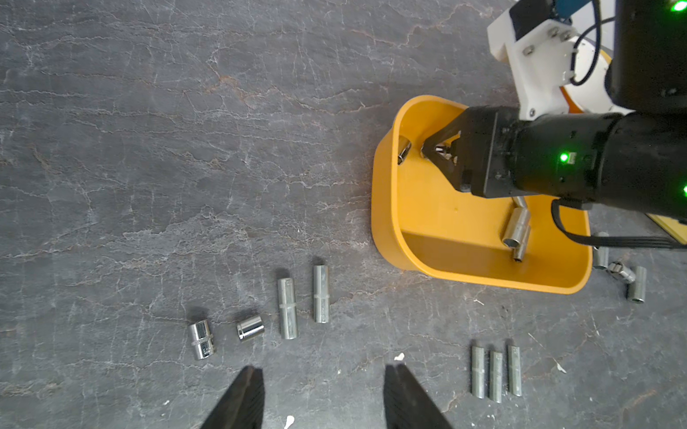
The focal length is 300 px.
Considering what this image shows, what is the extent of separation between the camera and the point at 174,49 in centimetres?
27.1

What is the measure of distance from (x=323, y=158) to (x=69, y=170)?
0.715 feet

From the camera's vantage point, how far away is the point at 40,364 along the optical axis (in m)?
0.19

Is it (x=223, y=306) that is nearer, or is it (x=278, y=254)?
(x=223, y=306)

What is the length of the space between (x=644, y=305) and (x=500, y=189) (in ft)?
1.33

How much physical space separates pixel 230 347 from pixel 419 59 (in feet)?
1.25

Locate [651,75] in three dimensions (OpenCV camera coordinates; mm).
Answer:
(149, -64, 155)

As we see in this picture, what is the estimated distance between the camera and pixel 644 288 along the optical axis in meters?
0.47

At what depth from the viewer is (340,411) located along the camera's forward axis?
268 millimetres

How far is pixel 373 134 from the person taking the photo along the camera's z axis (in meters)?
0.34

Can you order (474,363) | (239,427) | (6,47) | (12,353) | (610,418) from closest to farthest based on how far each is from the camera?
(239,427) < (12,353) < (6,47) < (474,363) < (610,418)

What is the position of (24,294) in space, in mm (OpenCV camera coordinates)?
(-230, 54, 197)

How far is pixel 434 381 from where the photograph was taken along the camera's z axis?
0.31m

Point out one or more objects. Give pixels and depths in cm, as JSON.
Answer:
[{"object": "desk", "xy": [132, 126], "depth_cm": 24.5}]

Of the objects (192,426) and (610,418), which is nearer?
(192,426)

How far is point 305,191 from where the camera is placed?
295mm

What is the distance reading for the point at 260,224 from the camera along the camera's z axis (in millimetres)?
271

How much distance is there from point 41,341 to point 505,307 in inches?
17.24
